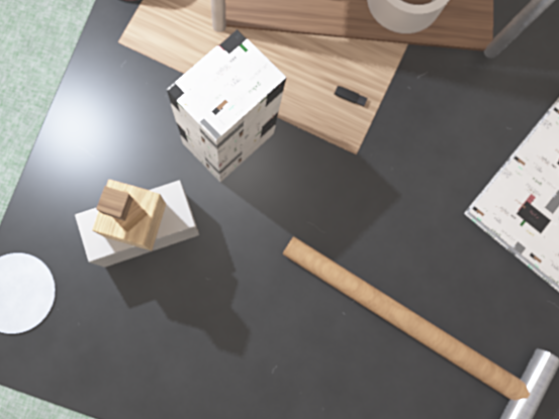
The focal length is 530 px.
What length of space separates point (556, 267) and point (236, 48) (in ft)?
1.518

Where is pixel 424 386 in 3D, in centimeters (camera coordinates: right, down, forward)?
(16.9, 20.8, 64.1)

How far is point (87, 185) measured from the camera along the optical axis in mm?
648

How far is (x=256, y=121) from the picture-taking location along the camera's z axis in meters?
0.559

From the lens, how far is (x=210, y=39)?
0.697 metres

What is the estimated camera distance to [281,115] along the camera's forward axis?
686 millimetres

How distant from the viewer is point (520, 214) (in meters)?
0.674

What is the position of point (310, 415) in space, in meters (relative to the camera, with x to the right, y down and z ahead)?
(0.036, 0.240, 0.623)

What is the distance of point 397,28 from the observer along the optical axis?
707mm

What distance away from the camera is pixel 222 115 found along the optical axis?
0.501m

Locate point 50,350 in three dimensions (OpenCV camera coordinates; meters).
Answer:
(-0.271, 0.167, 0.609)

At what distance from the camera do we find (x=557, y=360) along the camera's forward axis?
635 millimetres

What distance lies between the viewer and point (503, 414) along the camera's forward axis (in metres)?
0.632
